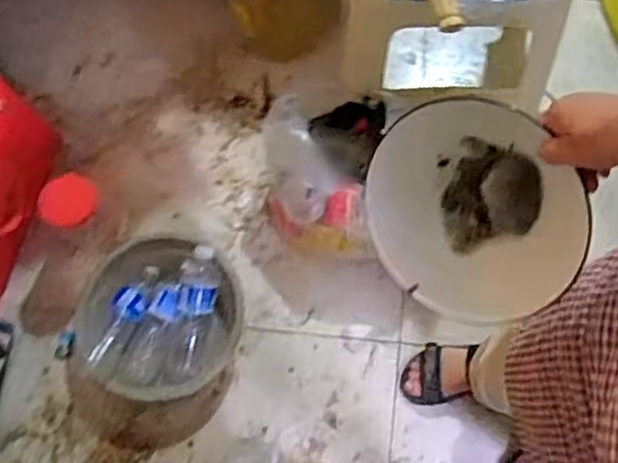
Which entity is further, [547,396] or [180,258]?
[180,258]

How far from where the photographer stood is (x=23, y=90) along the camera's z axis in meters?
1.479

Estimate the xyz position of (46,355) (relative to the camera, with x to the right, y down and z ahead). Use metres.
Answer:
(-0.481, 0.226, 1.361)

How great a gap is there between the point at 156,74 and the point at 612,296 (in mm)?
1260

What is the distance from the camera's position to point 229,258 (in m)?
1.375

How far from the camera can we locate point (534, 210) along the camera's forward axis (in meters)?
0.601

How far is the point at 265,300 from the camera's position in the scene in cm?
136.0

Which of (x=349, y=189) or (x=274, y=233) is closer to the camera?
(x=349, y=189)

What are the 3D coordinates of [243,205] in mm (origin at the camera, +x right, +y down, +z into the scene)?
(-127, -55, 1403)

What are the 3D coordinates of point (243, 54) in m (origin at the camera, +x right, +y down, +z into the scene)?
(-0.141, -0.394, 1.509)

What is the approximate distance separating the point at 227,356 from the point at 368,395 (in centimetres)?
27.6

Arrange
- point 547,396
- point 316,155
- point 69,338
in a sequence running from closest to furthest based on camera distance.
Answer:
1. point 547,396
2. point 316,155
3. point 69,338

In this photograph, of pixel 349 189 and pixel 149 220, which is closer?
pixel 349 189

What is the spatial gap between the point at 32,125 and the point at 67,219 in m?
0.202

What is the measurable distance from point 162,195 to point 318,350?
17.68 inches

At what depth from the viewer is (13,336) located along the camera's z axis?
1400mm

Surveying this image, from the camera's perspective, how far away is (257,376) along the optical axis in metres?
1.328

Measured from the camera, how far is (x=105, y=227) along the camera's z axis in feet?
4.593

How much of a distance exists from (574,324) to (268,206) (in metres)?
0.845

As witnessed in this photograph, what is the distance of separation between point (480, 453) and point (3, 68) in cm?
120.2

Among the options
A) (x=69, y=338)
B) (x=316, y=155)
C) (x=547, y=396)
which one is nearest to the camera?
(x=547, y=396)

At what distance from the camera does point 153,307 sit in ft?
4.285

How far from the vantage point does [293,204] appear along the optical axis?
121.1 cm
